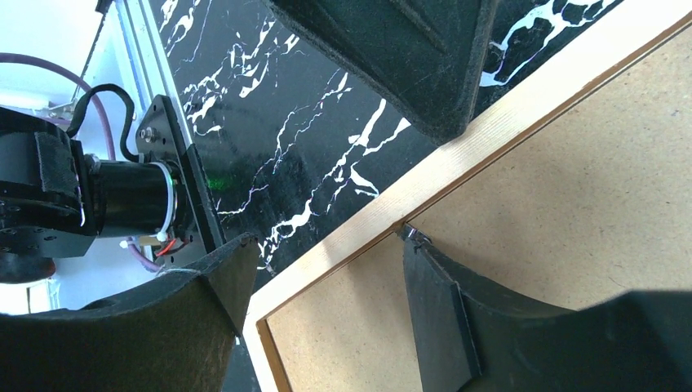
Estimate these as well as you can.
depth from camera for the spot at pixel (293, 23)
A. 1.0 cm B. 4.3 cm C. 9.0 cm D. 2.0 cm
C
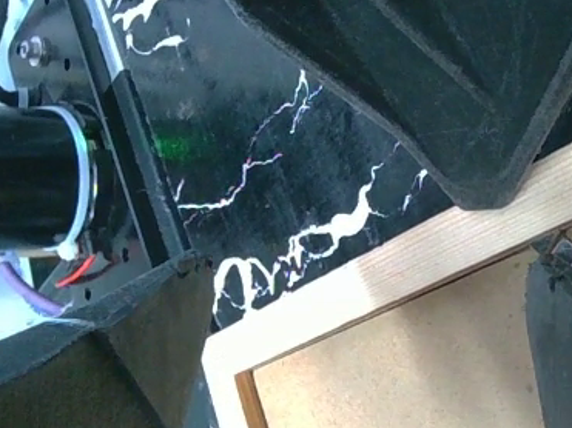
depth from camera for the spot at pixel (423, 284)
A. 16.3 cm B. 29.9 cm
A
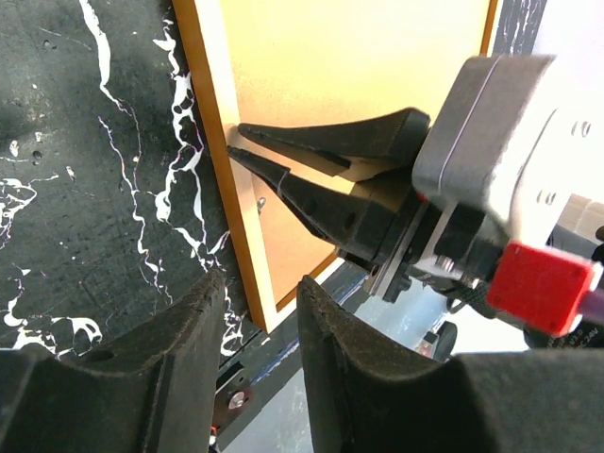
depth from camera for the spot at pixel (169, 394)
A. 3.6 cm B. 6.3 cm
B
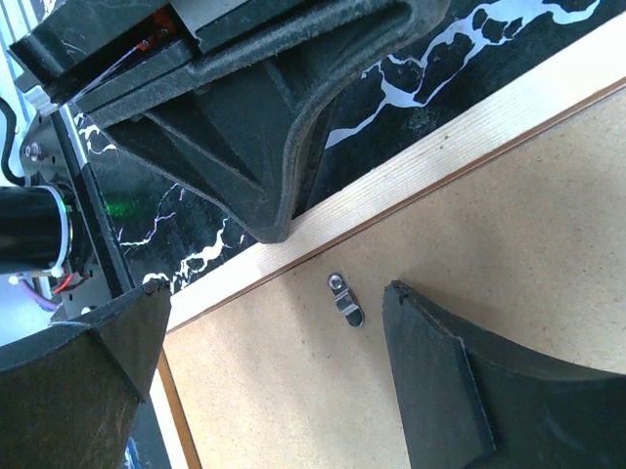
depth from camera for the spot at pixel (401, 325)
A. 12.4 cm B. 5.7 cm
A
